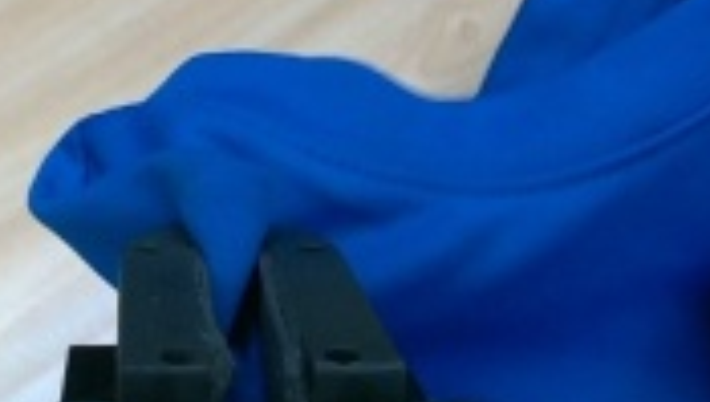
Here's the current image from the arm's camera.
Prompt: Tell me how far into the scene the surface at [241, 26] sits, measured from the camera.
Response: Approximately 294 millimetres.

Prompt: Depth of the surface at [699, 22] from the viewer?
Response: Approximately 132 millimetres.

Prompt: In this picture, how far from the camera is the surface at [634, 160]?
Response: Approximately 128 millimetres.

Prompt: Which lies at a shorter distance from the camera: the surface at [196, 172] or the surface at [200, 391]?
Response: The surface at [200, 391].

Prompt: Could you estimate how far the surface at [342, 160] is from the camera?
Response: Approximately 111 millimetres.

